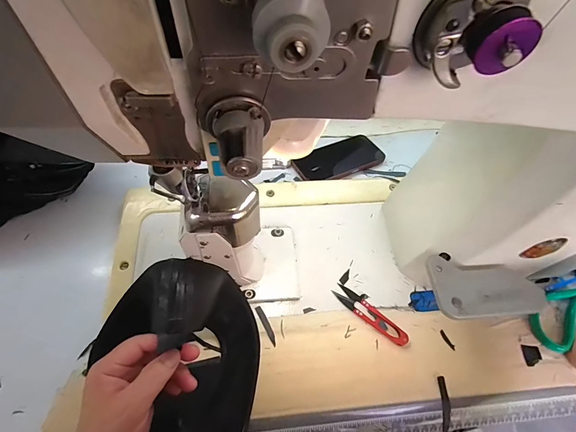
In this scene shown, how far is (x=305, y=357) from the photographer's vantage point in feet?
1.267

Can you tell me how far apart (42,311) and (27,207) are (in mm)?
167

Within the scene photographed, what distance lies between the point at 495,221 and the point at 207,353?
333mm

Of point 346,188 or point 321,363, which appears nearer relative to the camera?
point 321,363

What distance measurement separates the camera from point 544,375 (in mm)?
383

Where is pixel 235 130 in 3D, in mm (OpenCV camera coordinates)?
(-23, -37, 141)

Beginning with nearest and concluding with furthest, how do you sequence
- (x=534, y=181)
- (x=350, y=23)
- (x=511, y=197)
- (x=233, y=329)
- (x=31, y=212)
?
1. (x=350, y=23)
2. (x=534, y=181)
3. (x=511, y=197)
4. (x=233, y=329)
5. (x=31, y=212)

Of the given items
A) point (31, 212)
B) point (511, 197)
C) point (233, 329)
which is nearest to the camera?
point (511, 197)

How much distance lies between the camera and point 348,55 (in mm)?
131

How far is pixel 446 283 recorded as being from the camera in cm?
35.0

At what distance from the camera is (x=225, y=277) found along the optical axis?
36.1 centimetres

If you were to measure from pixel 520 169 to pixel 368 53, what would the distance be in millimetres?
188

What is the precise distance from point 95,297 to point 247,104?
395mm

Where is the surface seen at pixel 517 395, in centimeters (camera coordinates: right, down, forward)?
(25.7, 20.2, 37.3)

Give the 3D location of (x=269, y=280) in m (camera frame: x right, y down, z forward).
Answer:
(-0.024, 0.084, 0.422)

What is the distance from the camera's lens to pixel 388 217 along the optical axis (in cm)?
47.1

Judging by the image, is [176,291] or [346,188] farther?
[346,188]

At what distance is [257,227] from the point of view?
0.322m

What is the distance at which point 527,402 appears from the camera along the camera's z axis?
14.73 inches

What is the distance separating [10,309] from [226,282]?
0.283 metres

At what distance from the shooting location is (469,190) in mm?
310

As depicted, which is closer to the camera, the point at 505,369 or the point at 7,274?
the point at 505,369

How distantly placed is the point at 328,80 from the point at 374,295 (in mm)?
347
